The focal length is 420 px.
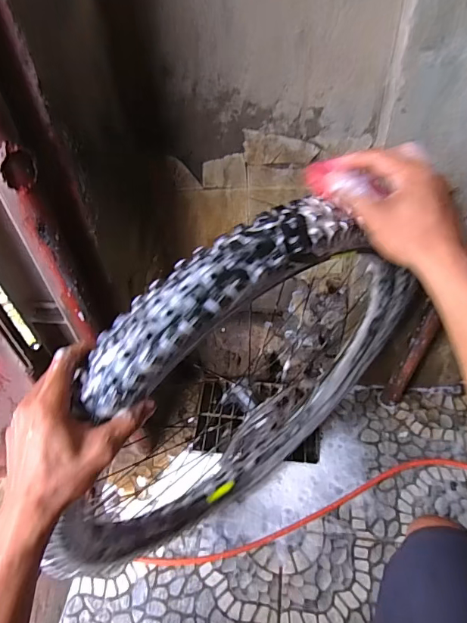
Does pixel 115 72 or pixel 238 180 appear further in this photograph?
pixel 238 180

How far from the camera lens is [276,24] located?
601 millimetres

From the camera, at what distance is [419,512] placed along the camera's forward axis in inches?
34.40

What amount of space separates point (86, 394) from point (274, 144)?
0.552 metres

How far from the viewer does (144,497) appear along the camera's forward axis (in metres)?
0.903

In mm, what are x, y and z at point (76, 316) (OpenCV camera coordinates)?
(-240, 7, 636)

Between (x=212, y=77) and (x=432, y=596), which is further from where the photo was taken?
(x=212, y=77)

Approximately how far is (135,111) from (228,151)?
0.166 m

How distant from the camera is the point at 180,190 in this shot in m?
0.798

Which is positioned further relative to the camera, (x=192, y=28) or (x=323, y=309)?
(x=323, y=309)

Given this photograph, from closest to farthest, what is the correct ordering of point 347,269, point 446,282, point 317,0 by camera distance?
1. point 446,282
2. point 317,0
3. point 347,269

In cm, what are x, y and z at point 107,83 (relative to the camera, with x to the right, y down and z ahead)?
(-18.7, -33.6, 61.9)

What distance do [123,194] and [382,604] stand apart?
707 millimetres

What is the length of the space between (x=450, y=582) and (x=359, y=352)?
39.8 centimetres

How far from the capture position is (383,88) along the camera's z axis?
25.41 inches

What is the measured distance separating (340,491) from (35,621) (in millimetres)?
647

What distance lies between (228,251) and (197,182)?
0.455 meters

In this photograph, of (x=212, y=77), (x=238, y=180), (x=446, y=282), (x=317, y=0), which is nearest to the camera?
(x=446, y=282)

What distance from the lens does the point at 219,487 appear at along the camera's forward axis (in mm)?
834

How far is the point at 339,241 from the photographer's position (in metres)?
0.435

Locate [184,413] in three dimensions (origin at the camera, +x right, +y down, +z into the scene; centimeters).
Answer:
(-12.4, 25.7, 105.2)

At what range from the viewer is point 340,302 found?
0.924 meters

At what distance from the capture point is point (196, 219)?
837 mm
